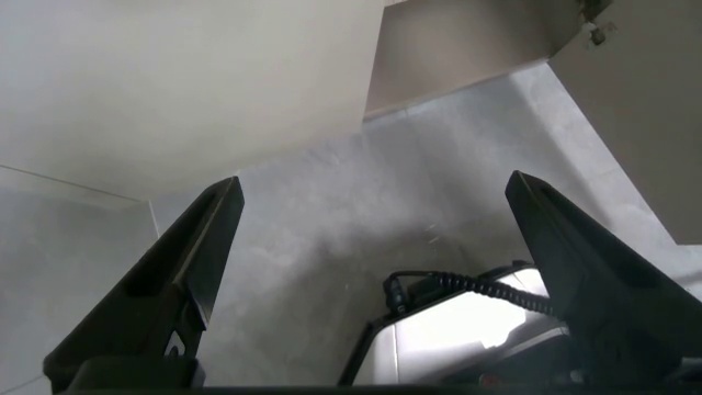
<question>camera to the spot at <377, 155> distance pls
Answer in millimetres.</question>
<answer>733 millimetres</answer>
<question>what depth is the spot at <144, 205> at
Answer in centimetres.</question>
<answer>67.2 centimetres</answer>
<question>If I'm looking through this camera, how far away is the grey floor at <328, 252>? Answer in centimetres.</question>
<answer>70.2 centimetres</answer>
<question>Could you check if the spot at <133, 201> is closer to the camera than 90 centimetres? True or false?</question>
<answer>true</answer>
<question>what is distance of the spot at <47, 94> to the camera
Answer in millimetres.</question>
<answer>261 millimetres</answer>
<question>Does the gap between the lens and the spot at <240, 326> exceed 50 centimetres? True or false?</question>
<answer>true</answer>
